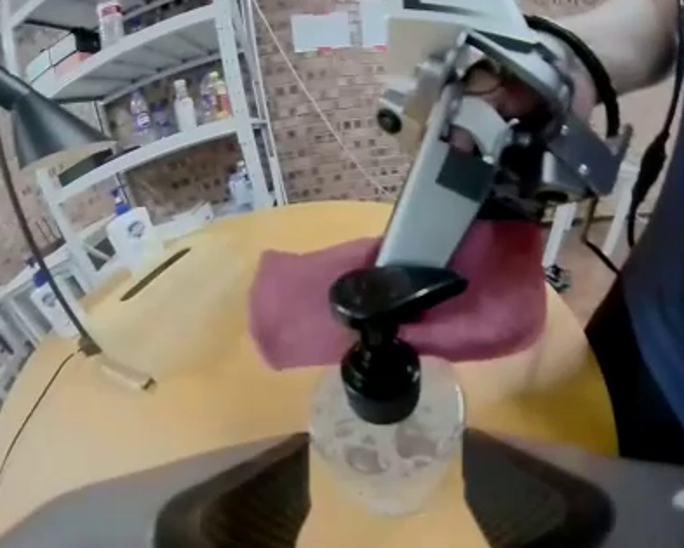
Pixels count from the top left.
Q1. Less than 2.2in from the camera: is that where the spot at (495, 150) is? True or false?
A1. False

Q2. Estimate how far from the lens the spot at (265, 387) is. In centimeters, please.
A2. 23.4cm

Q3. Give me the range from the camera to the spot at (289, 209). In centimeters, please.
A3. 73.0cm

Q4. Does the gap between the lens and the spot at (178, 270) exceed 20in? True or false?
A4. False

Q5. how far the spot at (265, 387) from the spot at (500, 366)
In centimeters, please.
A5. 22.5cm

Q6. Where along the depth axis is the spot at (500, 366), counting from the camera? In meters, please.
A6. 0.207m

